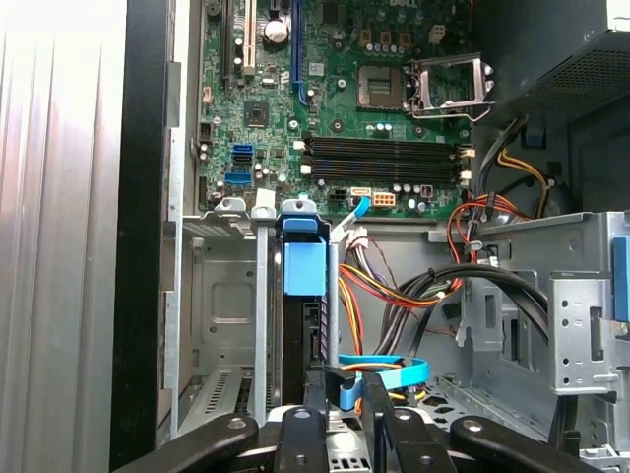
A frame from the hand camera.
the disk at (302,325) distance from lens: 20 cm.
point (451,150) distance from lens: 35 cm.
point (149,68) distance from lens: 17 cm.
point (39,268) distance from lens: 33 cm.
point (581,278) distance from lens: 21 cm.
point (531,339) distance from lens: 34 cm.
